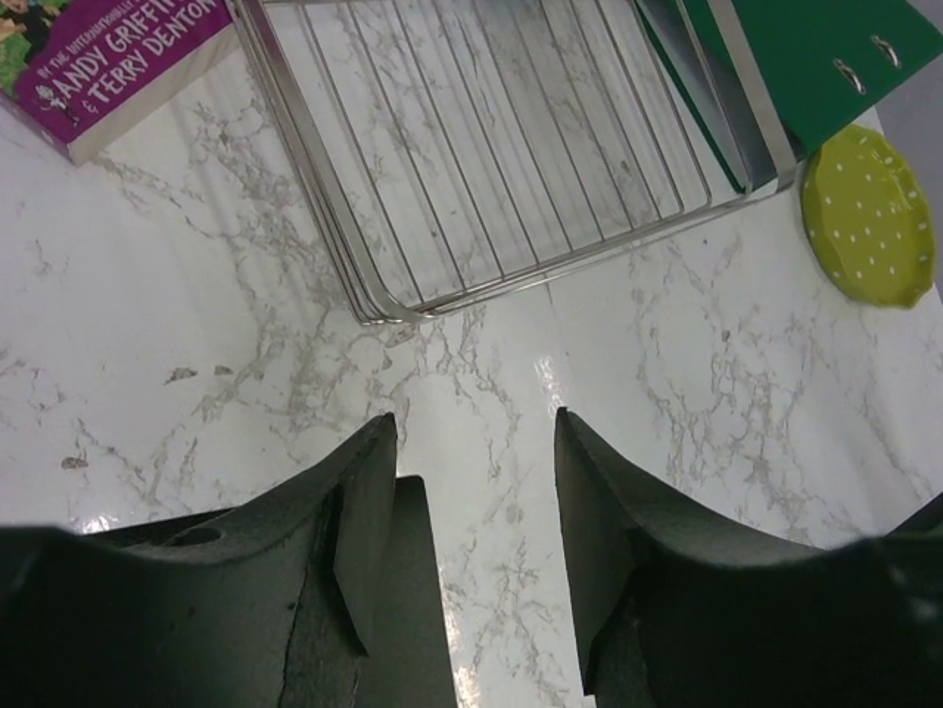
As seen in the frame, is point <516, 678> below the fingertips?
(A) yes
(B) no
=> A
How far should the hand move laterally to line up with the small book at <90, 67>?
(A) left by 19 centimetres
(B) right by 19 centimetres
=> A
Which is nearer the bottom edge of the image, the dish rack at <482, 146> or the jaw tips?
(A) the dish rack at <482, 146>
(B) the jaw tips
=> B
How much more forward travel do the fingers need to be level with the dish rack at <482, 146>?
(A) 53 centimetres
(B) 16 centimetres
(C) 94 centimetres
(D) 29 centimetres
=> D
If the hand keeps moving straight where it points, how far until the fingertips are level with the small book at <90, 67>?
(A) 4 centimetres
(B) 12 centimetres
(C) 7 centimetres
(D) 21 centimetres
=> D
